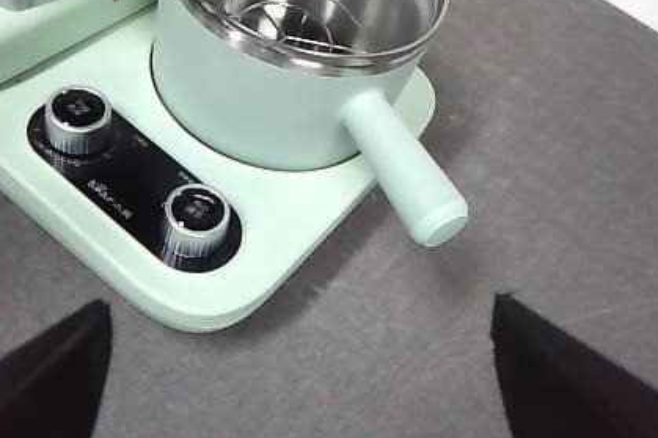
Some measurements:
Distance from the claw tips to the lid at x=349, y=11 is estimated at 0.336 meters.
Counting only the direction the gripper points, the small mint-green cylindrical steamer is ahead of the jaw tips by 0.226 meters.
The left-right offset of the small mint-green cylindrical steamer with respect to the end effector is 0.008 meters to the left.
